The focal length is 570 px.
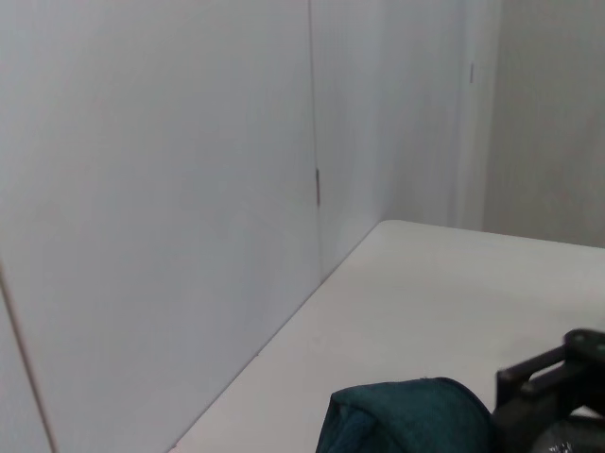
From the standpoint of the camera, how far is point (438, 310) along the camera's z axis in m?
0.653

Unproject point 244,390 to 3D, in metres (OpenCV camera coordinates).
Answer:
(-0.048, 0.149, 0.534)

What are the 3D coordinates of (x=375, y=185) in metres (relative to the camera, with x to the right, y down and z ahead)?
(0.112, -0.062, 0.813)

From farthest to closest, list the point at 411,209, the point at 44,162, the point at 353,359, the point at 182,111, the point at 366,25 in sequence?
1. the point at 411,209
2. the point at 366,25
3. the point at 353,359
4. the point at 182,111
5. the point at 44,162

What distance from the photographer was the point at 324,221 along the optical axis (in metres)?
0.675

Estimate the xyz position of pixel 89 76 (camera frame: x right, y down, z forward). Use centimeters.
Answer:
(-11.8, -8.7, 33.2)

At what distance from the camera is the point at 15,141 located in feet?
0.977

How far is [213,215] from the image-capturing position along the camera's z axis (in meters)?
0.465

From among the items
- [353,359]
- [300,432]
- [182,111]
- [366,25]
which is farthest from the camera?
[366,25]

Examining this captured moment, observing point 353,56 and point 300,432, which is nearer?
point 300,432

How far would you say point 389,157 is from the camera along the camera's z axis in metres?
0.848

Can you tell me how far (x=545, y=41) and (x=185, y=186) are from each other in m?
1.353

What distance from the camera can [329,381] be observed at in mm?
544

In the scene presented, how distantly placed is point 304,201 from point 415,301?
0.595ft

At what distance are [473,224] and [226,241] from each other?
126.5 centimetres

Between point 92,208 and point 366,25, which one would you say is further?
point 366,25

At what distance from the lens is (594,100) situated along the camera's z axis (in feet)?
4.876

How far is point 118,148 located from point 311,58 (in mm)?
272

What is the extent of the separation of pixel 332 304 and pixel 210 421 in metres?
0.218

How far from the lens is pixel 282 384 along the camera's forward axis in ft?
1.775

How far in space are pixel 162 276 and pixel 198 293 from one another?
0.052 metres

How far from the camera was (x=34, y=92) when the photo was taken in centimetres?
30.3

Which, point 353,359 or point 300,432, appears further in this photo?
point 353,359
